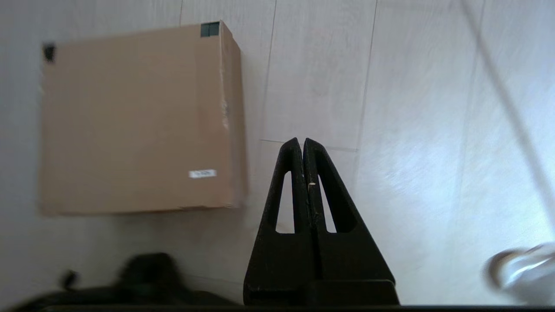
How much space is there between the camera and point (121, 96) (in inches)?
19.90

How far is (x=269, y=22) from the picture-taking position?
634 mm

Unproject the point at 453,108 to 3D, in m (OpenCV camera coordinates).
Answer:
(0.391, -0.108, 0.623)

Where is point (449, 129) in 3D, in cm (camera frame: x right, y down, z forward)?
(38.3, -6.2, 62.5)

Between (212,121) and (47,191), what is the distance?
12.96 inches

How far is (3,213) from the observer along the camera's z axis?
0.72 meters

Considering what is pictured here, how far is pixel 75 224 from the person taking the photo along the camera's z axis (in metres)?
0.69

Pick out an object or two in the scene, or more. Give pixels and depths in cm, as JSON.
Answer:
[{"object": "shoebox", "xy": [135, 117], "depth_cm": 50.1}]

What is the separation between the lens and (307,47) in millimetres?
633

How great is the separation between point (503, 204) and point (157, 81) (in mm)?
775

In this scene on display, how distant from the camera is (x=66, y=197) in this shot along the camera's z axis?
1.631 ft

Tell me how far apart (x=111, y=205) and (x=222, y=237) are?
254mm

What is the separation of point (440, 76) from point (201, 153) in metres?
0.54

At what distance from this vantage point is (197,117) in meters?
0.49

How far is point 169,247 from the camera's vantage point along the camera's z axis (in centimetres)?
67.0
